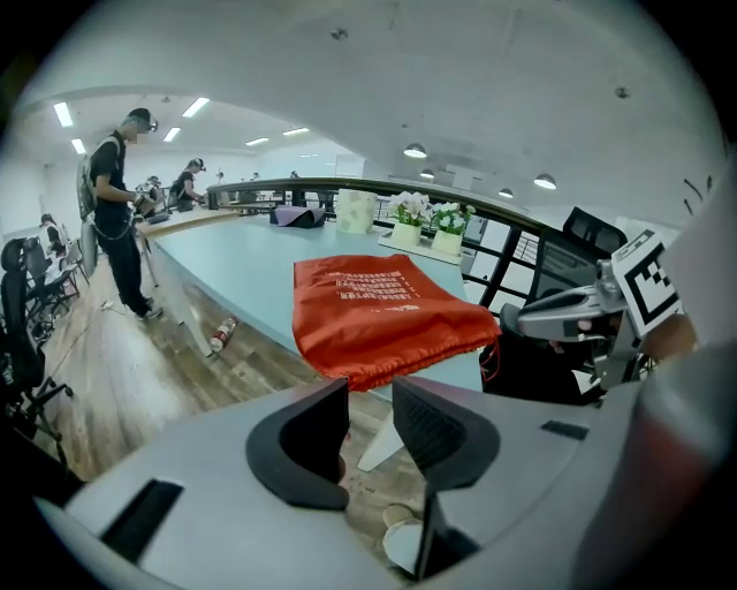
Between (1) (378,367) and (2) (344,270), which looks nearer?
(1) (378,367)

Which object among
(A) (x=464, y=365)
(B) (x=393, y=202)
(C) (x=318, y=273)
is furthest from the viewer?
(B) (x=393, y=202)

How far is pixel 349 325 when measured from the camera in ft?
0.604

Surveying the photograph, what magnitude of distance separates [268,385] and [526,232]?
5.188ft

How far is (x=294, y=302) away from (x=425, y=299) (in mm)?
212

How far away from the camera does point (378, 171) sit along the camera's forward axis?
5.083 metres

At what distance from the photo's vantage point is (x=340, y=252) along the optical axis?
0.484 metres

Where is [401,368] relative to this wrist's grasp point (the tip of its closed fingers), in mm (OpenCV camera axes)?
(22, 21, 53)

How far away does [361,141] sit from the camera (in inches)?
132.24

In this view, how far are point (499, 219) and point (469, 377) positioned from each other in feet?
2.951

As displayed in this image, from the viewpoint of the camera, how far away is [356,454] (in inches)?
23.40

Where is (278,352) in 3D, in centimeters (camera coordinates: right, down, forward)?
(-58.9, 37.6, 100.2)

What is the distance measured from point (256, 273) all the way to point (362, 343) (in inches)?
10.92

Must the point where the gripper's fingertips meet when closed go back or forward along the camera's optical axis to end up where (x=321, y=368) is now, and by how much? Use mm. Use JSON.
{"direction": "forward", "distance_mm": 41}

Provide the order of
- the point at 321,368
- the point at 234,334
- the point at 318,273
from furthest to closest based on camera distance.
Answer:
the point at 234,334
the point at 318,273
the point at 321,368

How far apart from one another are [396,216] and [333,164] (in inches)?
213.50

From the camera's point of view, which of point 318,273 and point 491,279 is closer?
point 318,273

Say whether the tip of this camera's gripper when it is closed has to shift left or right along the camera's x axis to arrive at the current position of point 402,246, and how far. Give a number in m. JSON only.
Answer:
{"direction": "right", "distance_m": 0.105}

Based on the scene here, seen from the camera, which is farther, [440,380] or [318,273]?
[318,273]

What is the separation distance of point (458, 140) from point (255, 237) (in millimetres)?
5348

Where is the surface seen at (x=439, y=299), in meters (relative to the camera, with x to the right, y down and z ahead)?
(0.123, 0.011, 0.300)

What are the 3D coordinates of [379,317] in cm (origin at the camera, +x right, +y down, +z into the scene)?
(1.0, 2.8, 19.9)

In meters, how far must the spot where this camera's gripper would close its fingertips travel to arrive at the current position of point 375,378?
0.046

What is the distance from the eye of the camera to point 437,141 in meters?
3.582

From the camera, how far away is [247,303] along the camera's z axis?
23.0 centimetres

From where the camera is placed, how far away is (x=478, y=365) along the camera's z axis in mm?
191

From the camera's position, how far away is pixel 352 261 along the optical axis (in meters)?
0.370
